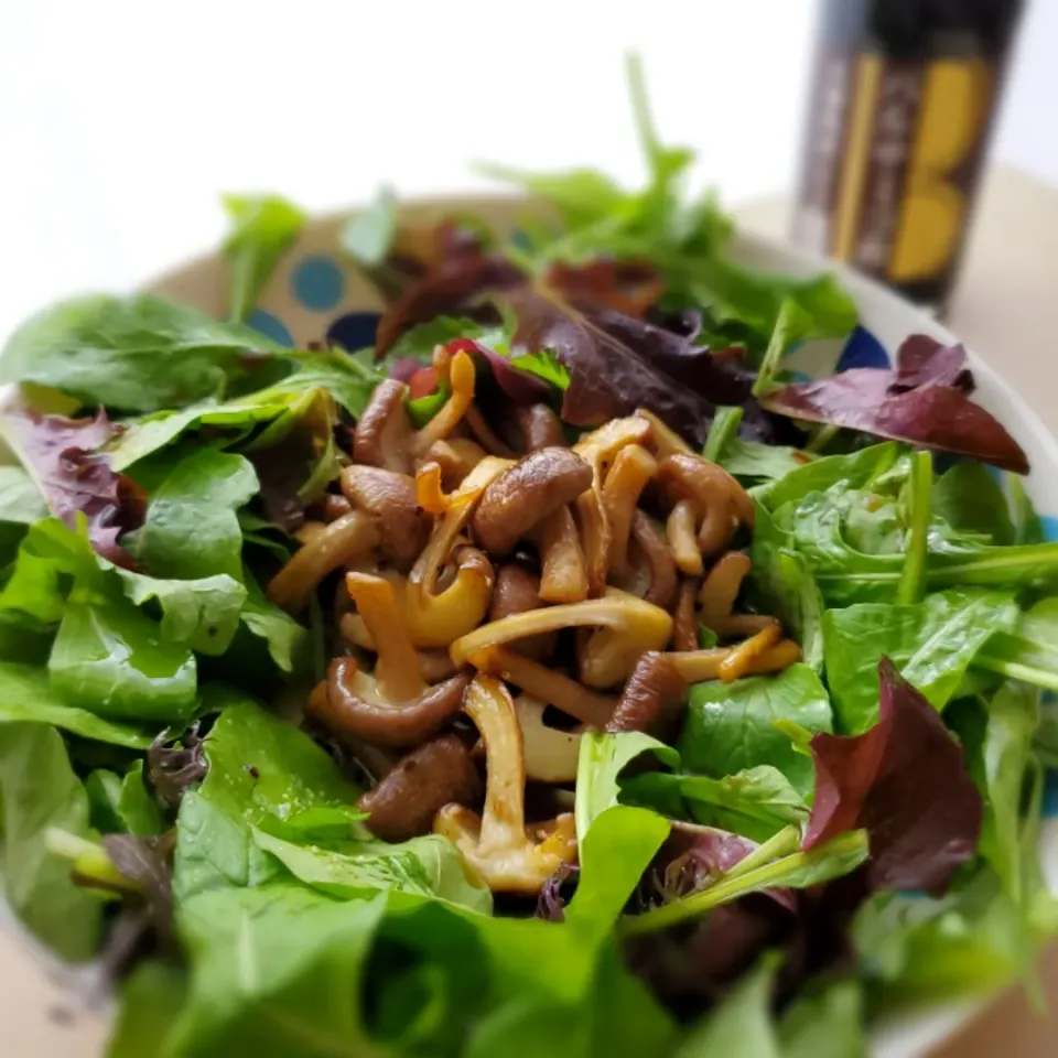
How far is the red-tinged lettuce leaf at pixel 908,406 from where the picture was taken?
0.361m

How far are the mushroom cap at pixel 527,496 and the baby arugula leaf at pixel 908,646 from each other?
0.079m

Tell me the distance from the camera to the browned mushroom slice at pixel 600,649.
0.336m

Is the green stem at pixel 748,885 located more distant from the camera compared to the pile of cooked mushrooms?
no

Checking: how far is the baby arugula leaf at pixel 908,646 from my camera right now?
0.321m

Now determine: point 405,295 or point 625,557, which is farther from the camera?
point 405,295

How far do you reckon the green stem at pixel 748,885 is from the pile of cooked mushrooms at pixel 515,611?
0.076m

For the log: distance between the red-tinged lettuce leaf at pixel 908,406 and the browned mushroom slice at pixel 600,649?
0.088m

